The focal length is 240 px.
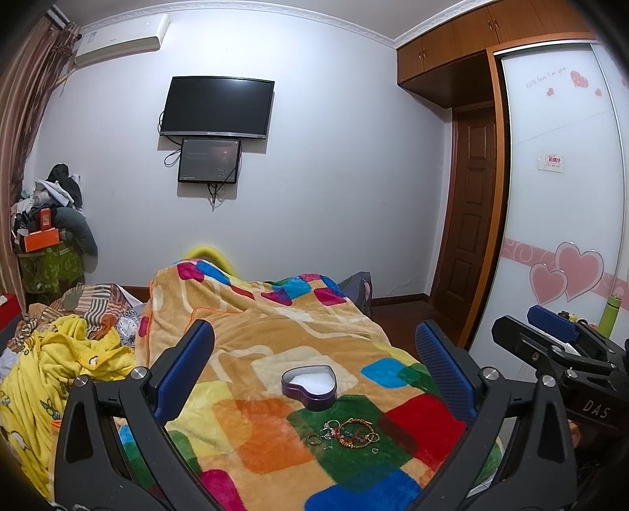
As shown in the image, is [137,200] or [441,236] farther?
[441,236]

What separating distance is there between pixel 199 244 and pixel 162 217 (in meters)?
0.329

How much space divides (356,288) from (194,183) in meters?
1.360

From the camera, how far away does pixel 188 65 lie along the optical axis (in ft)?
3.768

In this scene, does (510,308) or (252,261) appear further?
(252,261)

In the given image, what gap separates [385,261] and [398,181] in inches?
28.08

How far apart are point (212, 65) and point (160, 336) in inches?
68.20

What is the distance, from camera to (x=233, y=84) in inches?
49.37

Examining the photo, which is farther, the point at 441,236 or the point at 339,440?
the point at 441,236

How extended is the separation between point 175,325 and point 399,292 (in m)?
2.081

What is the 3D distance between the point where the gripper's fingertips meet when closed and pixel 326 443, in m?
0.283

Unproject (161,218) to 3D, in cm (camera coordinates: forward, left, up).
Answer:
(139.7, 104.6, 23.7)

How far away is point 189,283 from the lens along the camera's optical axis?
736 mm

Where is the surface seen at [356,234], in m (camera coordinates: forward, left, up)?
(1.922, -0.331, 0.157)

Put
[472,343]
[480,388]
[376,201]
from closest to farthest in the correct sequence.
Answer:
1. [480,388]
2. [472,343]
3. [376,201]

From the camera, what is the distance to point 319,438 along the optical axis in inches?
11.19

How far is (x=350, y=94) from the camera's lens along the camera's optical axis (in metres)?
1.602

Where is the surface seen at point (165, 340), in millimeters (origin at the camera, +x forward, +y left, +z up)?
(556, 421, -245)

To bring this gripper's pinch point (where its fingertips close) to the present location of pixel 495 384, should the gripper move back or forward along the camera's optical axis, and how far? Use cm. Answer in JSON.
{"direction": "back", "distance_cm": 7.2}

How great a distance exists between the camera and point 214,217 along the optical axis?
1.529 metres

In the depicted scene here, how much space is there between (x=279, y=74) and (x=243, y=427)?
75.67 inches

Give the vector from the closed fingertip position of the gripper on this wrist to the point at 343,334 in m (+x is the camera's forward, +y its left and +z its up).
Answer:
(0.488, -0.076, -0.180)

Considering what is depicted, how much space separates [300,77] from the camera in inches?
57.02

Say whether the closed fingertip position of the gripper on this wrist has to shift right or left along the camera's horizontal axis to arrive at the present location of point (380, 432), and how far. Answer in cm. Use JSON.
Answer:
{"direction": "right", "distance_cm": 10.3}

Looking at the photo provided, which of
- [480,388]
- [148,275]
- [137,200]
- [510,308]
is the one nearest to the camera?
[480,388]

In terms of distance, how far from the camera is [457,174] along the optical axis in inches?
76.16

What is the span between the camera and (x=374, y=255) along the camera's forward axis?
6.701ft
